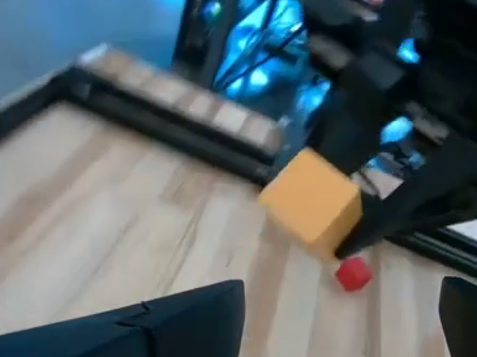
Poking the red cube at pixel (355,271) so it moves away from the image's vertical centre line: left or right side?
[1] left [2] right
1
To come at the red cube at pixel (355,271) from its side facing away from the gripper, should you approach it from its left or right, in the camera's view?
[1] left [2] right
2
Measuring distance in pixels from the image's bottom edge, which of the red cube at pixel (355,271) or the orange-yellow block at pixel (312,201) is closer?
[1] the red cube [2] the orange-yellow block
1
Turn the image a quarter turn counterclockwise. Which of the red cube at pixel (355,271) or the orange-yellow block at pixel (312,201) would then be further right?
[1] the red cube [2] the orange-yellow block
1
